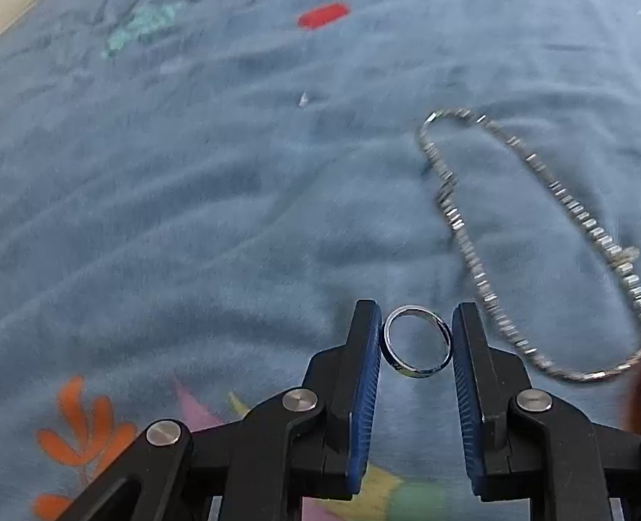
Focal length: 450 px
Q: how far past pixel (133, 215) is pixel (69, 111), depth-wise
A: 7.2 cm
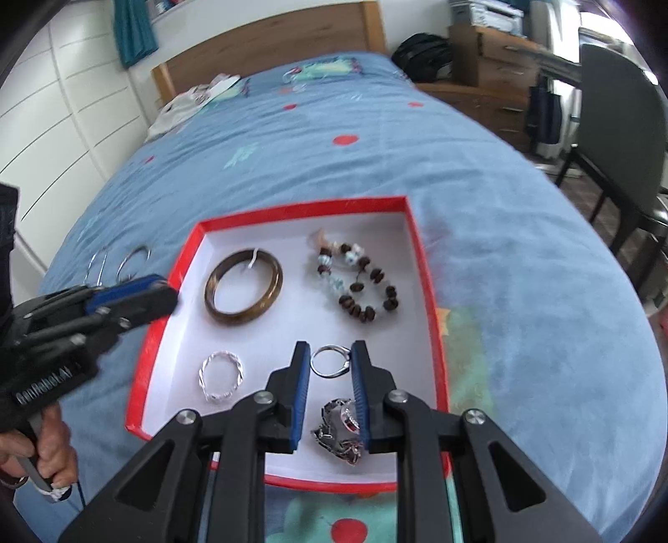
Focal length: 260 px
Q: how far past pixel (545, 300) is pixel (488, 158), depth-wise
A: 14.1 cm
